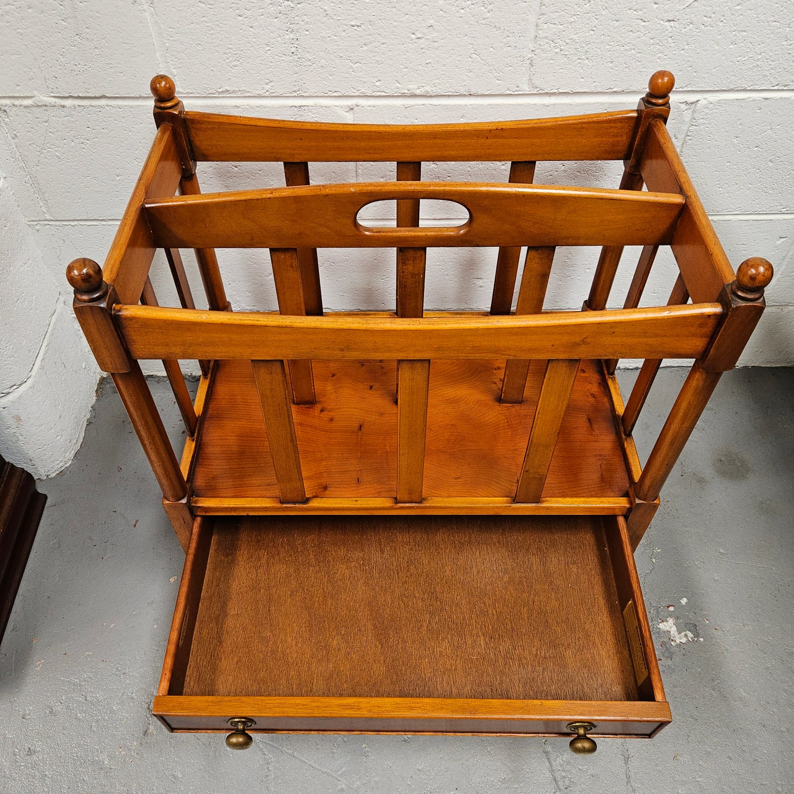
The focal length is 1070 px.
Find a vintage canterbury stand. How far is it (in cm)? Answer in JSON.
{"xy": [415, 429], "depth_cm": 89.6}
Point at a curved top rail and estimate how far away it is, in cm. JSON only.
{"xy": [482, 226], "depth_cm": 92.2}
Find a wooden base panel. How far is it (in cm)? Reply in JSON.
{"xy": [369, 437], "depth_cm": 104.9}
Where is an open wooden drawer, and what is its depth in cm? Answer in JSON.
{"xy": [412, 626], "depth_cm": 97.7}
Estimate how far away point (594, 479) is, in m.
1.011
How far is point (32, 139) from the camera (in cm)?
109.1
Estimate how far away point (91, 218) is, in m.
1.165
